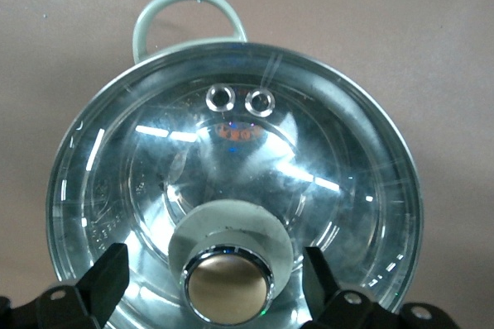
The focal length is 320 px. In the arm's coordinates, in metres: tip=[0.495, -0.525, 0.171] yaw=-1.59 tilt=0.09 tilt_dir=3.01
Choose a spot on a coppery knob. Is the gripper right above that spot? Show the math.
Coppery knob: pixel (227, 289)
Where the gripper would land: (215, 265)
Gap right in the image ≈ 0.006 m
Gap up in the image ≈ -0.002 m
Image right, in the arm's axes = (cos(yaw), sin(yaw)) = (cos(-1.59), sin(-1.59)) = (-0.019, -1.000)
Image up, in the arm's axes = (-sin(yaw), cos(yaw)) = (1.000, -0.019)
Move = gap right × image right + gap up × image up = 0.006 × (-0.019, -1.000) + (-0.002) × (1.000, -0.019) = (-0.002, -0.006) m
New position = tip + move = (0.495, -0.525) + (-0.002, -0.006) = (0.493, -0.531) m
Length of the move = √((-0.002)² + (-0.006)²) = 0.006 m
Lined up (within 0.02 m)? 0.006 < 0.02, so yes
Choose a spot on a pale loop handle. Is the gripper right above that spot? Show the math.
Pale loop handle: pixel (188, 12)
Where the gripper would land: (215, 265)
Gap right in the image ≈ -0.033 m
Gap up in the image ≈ 0.160 m
Image right, in the arm's axes = (cos(yaw), sin(yaw)) = (cos(-1.59), sin(-1.59)) = (-0.019, -1.000)
Image up, in the arm's axes = (-sin(yaw), cos(yaw)) = (1.000, -0.019)
Move = gap right × image right + gap up × image up = -0.033 × (-0.019, -1.000) + 0.160 × (1.000, -0.019) = (0.161, 0.030) m
New position = tip + move = (0.495, -0.525) + (0.161, 0.030) = (0.656, -0.495) m
Length of the move = √(0.161² + 0.030²) = 0.164 m
Lined up (within 0.02 m)? 0.164 ≥ 0.02, so no
